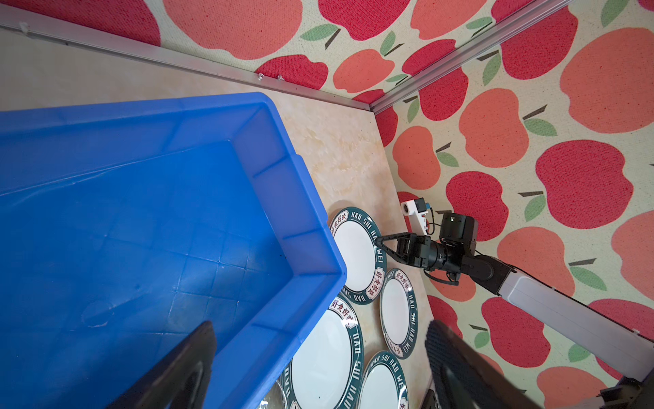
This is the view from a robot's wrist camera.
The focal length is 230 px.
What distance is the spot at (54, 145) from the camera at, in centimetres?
I'd say 15.3 cm.
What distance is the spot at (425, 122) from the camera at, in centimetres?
I'd say 69.3 cm.
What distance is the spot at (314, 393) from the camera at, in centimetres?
I'd say 33.8 cm.
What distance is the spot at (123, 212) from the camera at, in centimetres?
I'd say 22.2 cm.
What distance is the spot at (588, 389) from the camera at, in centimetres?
I'd say 55.8 cm.
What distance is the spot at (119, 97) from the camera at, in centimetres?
I'd say 24.8 cm.
